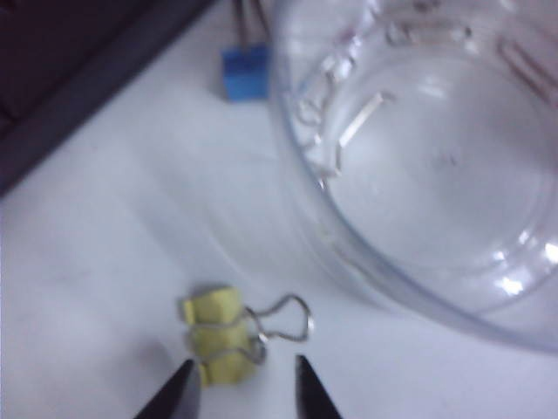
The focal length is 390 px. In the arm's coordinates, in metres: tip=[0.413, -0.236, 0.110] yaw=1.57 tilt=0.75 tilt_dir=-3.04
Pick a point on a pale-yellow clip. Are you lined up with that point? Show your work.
Pale-yellow clip: at (220, 337)
Spot straight below the gripper: (264, 355)
Gap right in the picture ≈ -0.013 m
Gap up in the picture ≈ 0.005 m
Picture right, in the arm's axes = (cos(yaw), sin(yaw)) = (cos(1.57), sin(1.57)) = (0.001, 1.000)
Picture up, in the arm's axes = (-sin(yaw), cos(yaw)) = (-1.000, 0.001)
Move = gap right · picture right + gap up · picture up = -0.013 · (0.001, 1.000) + 0.005 · (-1.000, 0.001) = (-0.005, -0.013) m
Target = tip + move = (0.413, -0.236) + (-0.005, -0.013) = (0.408, -0.249) m
Distance to move = √((-0.005)² + (-0.013)²) = 0.014 m
Lined up (within 0.02 m)? 0.014 < 0.02, so yes
